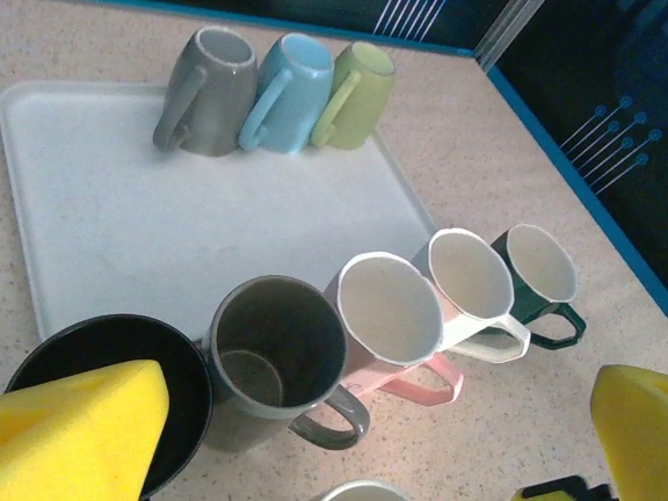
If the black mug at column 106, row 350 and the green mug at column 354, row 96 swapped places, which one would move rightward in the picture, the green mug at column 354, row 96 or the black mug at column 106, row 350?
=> the black mug
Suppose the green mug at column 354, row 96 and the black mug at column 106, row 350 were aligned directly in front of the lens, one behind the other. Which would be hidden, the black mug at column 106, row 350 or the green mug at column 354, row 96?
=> the green mug
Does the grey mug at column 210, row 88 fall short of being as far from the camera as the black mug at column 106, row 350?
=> no
